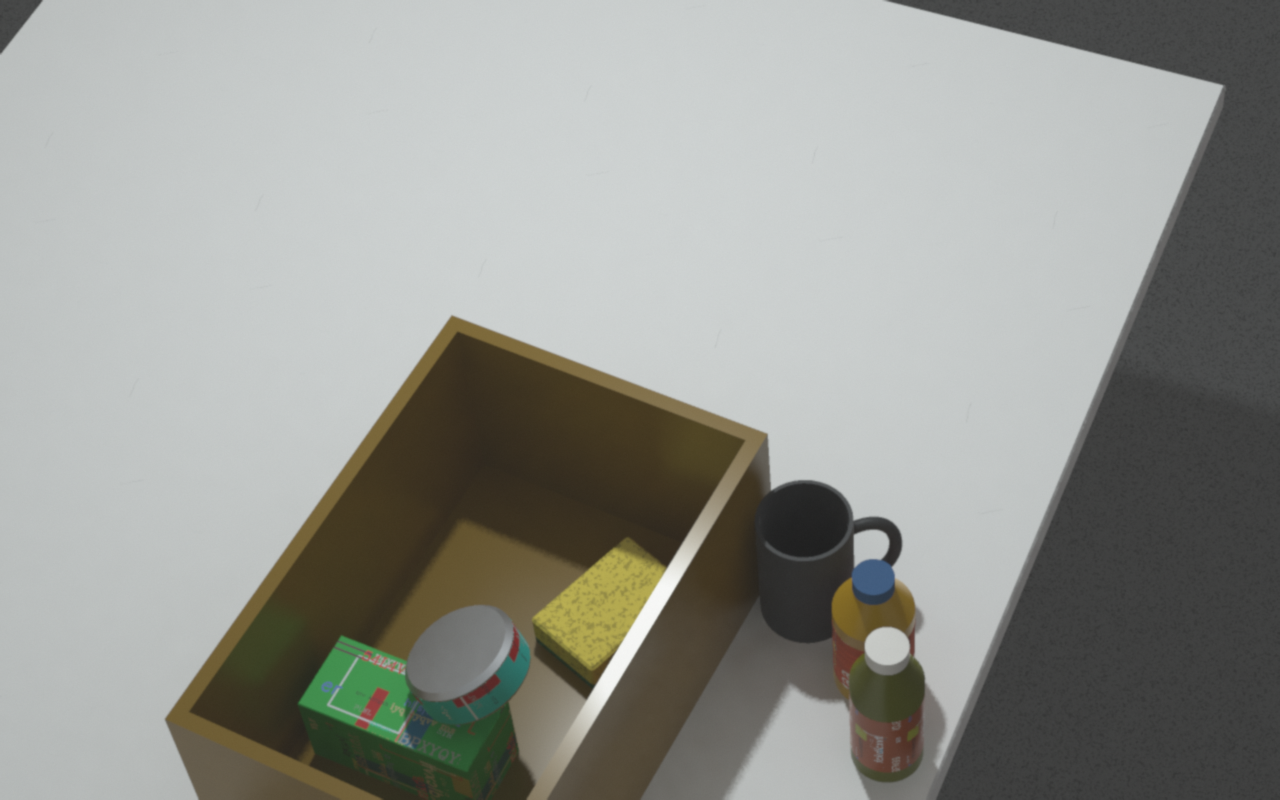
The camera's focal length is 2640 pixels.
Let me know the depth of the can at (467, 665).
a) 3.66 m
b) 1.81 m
b
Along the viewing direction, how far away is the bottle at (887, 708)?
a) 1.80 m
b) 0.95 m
a
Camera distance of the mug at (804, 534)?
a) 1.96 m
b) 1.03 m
a
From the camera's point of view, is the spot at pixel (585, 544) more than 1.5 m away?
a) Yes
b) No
a
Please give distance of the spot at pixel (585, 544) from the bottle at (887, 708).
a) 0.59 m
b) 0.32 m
b
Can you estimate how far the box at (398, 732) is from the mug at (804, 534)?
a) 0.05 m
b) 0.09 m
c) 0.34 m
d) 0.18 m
c
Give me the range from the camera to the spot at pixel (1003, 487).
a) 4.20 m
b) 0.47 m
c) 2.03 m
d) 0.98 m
c
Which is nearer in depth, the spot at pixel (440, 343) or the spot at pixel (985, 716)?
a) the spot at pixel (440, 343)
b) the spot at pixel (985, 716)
a
